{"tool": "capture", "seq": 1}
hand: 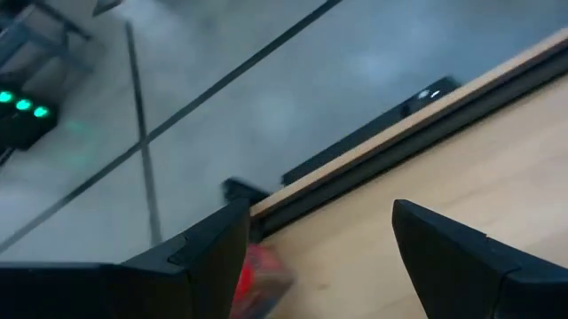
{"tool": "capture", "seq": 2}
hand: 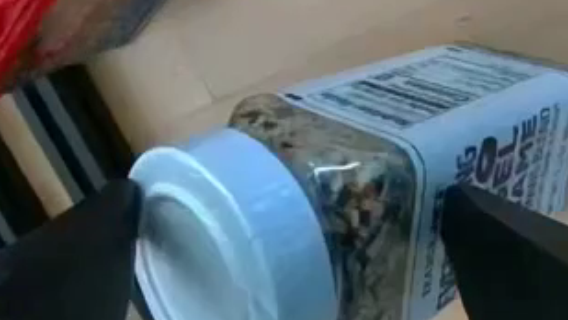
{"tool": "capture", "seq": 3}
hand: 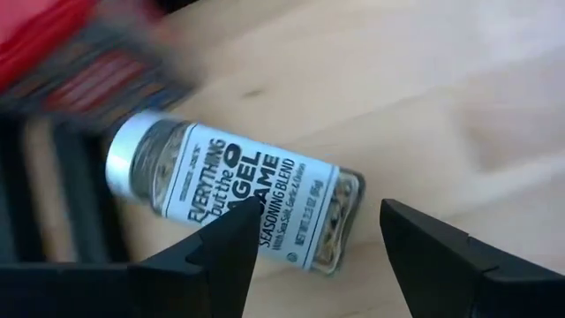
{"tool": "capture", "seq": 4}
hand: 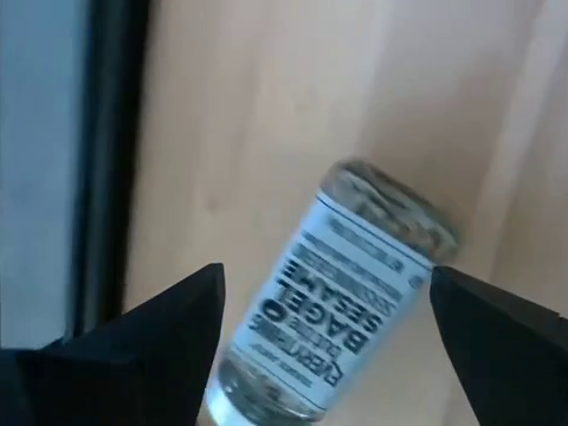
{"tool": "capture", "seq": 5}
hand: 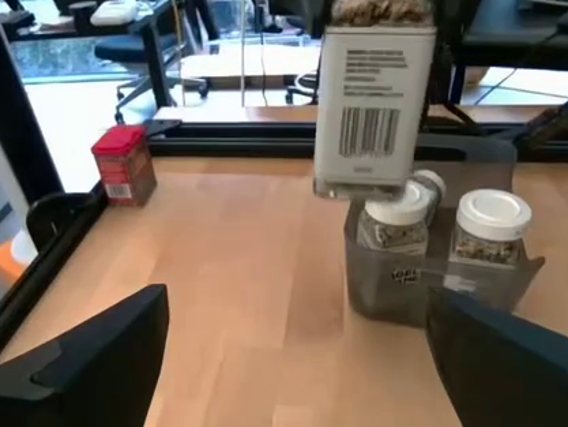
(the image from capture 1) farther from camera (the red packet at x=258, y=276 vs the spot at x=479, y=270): The red packet at x=258, y=276
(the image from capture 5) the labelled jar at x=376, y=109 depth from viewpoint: 19cm
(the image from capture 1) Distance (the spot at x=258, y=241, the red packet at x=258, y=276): 7cm
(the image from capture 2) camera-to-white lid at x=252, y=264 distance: 9cm
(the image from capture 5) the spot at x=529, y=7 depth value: 89cm
